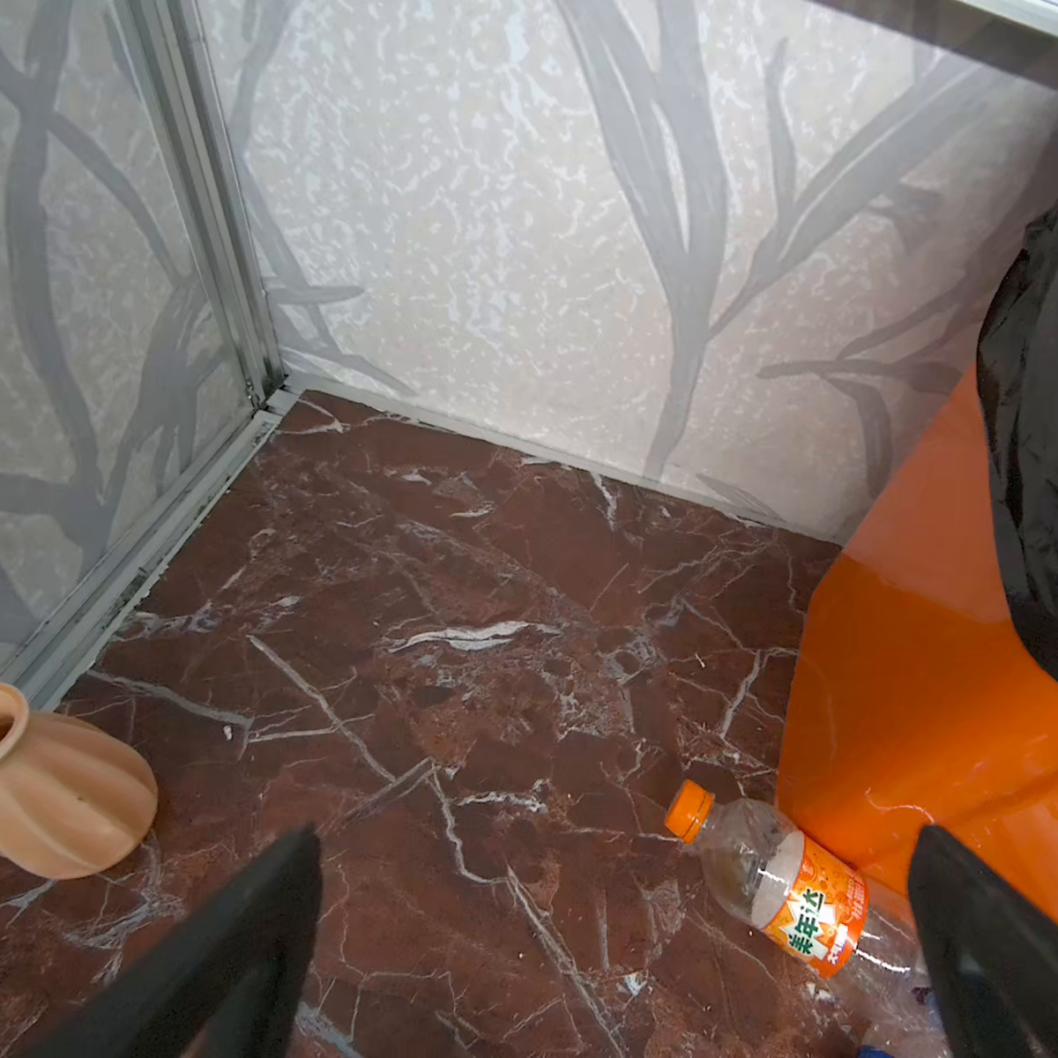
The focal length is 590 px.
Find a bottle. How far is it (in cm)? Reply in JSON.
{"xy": [778, 879], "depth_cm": 33.1}
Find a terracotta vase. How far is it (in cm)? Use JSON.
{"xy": [49, 787], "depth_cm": 25.5}
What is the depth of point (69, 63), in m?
0.349
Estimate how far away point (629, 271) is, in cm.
46.0
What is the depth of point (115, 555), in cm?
46.5
